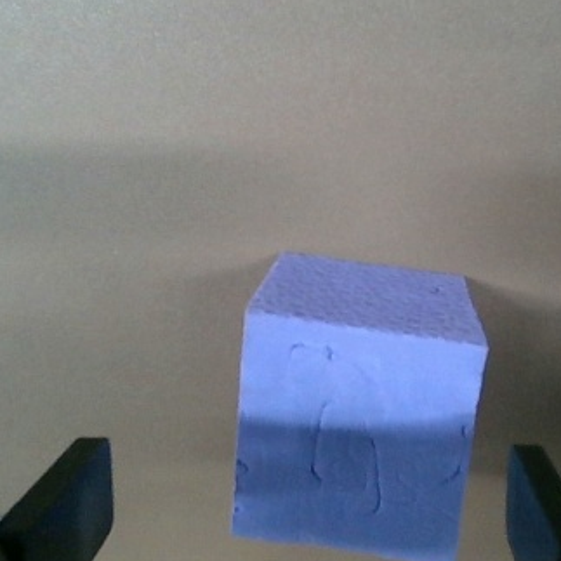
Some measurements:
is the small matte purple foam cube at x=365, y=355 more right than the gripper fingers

yes

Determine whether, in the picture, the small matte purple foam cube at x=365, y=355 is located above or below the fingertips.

above

